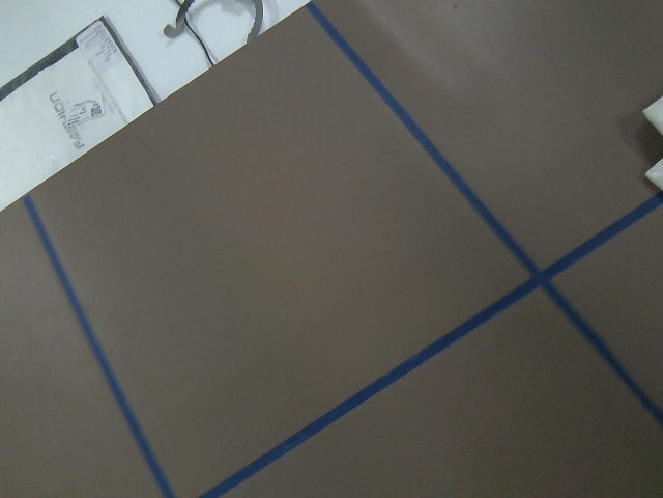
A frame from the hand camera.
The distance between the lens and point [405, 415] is 0.42 m.
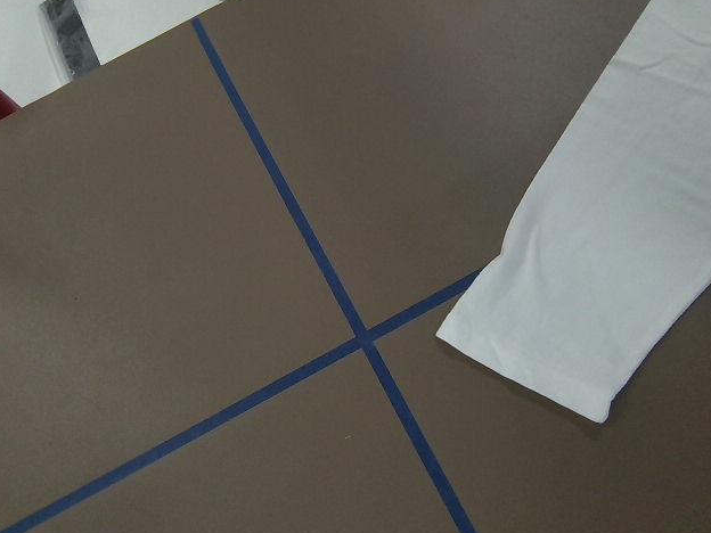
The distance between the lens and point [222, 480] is 0.39 m.
